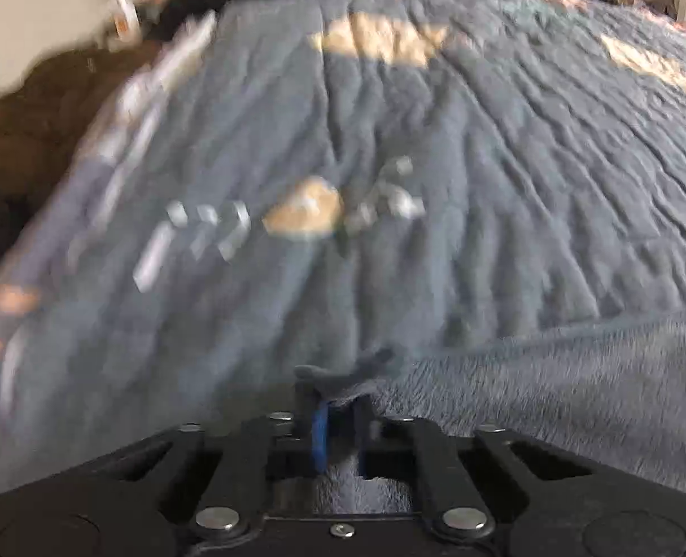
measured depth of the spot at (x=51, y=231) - 11.9 inches
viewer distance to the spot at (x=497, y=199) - 11.0 inches
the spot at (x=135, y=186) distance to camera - 12.8 inches
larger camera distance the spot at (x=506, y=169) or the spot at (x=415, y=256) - the spot at (x=506, y=169)
